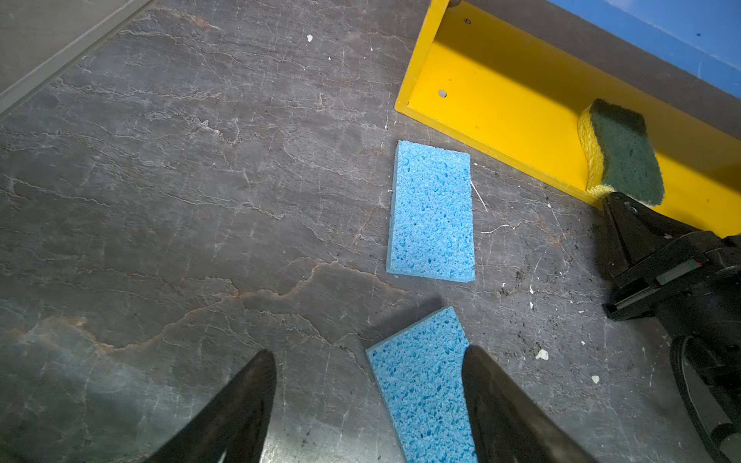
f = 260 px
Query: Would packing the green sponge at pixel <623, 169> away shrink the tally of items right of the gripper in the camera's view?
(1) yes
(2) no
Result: (1) yes
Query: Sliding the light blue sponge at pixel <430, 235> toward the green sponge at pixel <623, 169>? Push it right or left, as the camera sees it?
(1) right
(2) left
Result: (1) right
